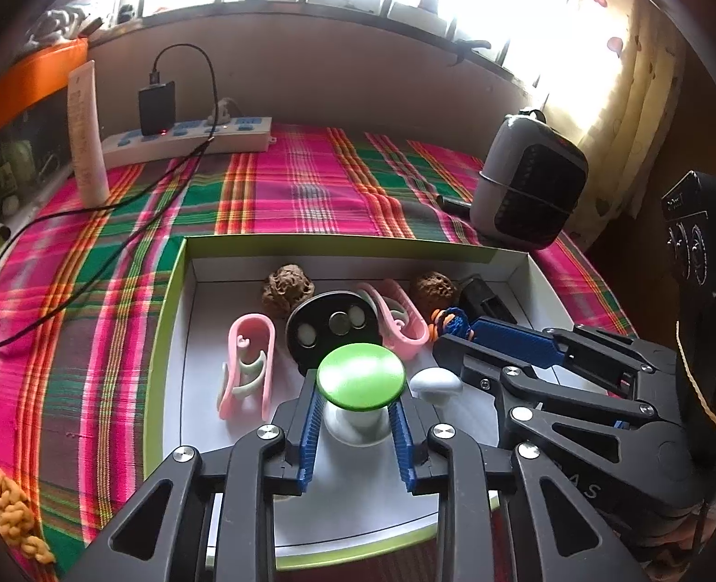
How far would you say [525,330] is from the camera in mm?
132

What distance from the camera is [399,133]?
478 millimetres

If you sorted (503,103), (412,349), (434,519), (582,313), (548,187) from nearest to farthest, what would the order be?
(434,519)
(412,349)
(548,187)
(582,313)
(503,103)

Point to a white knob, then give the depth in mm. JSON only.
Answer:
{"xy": [435, 383], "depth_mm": 118}

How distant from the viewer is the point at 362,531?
0.286ft

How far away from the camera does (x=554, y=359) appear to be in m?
0.119

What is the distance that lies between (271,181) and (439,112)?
0.411 m

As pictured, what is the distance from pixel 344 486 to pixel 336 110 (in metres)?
0.509

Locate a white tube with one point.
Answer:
(87, 134)

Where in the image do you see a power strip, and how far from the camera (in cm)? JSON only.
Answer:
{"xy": [188, 141], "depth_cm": 24.9}

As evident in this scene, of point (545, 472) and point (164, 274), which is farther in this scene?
point (164, 274)

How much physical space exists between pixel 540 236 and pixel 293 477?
0.986 feet

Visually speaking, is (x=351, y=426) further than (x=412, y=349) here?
No

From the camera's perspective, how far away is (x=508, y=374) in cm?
9.4

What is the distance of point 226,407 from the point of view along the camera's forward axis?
3.87 inches

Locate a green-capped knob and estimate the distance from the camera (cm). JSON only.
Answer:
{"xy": [361, 376], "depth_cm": 10.1}

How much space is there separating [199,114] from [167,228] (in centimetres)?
32.2

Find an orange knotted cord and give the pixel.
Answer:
[13, 512]

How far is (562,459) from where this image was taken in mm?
54

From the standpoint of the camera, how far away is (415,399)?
0.316ft

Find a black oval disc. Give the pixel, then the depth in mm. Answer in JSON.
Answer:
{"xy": [331, 330], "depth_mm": 128}

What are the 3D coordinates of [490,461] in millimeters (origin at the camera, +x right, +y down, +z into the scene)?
(38, 48, 64)

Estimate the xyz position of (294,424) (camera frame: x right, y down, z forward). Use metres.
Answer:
(-0.020, 0.041, 0.080)
